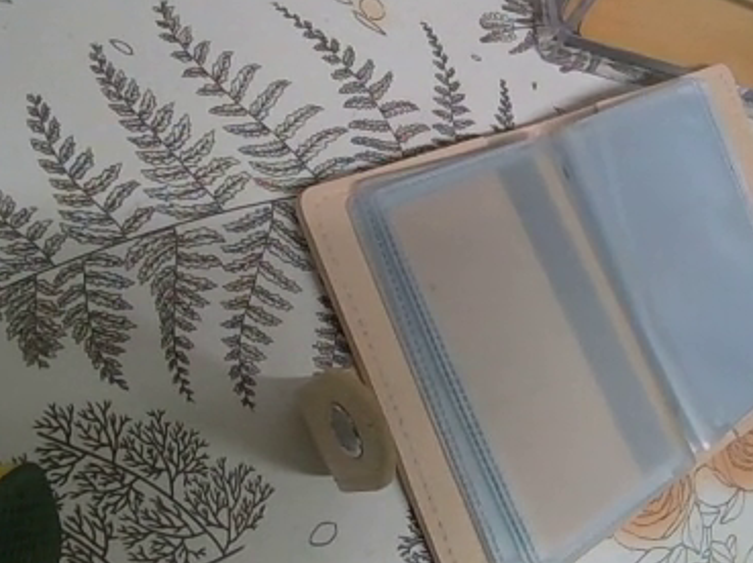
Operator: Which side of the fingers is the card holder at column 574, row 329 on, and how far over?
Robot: That's 36 mm right.
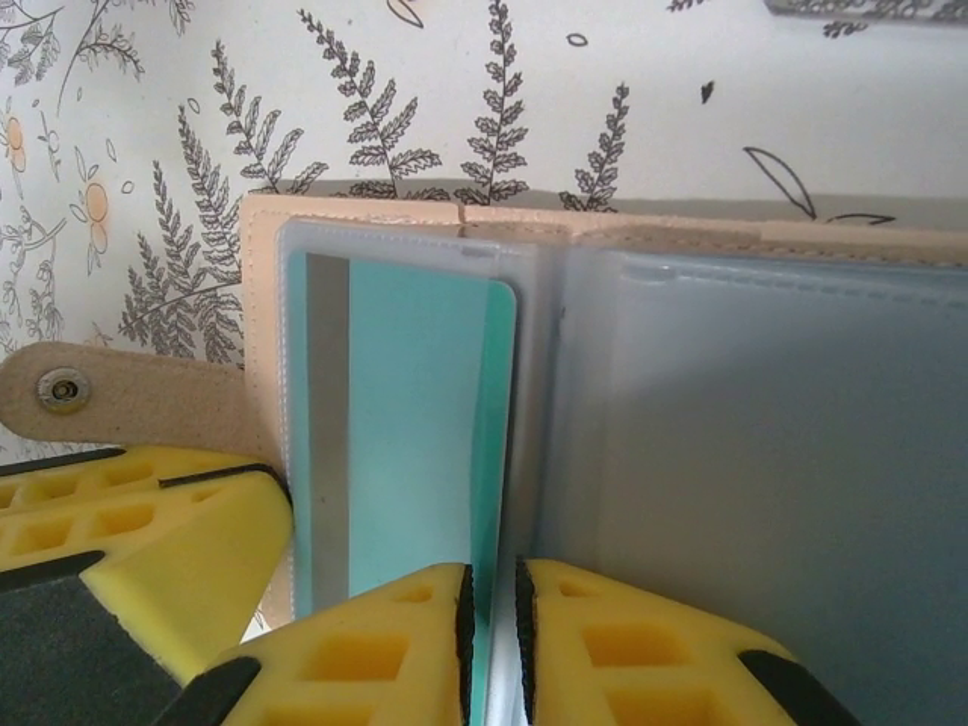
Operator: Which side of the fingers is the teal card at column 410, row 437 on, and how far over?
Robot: That's 15 mm left.
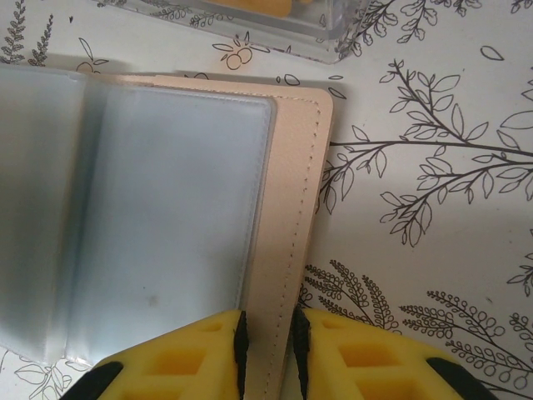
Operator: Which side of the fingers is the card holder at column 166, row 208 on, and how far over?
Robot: That's 33 mm left.
